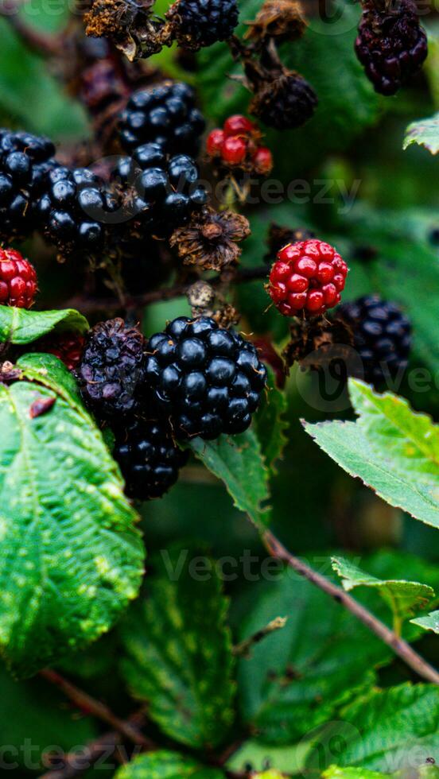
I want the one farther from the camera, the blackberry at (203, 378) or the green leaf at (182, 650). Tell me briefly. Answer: The farther one is the green leaf.
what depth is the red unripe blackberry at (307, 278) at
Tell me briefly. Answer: 0.196 metres.
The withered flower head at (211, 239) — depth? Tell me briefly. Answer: The depth is 0.198 metres.
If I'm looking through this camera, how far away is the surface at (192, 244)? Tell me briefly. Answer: About 0.198 metres.
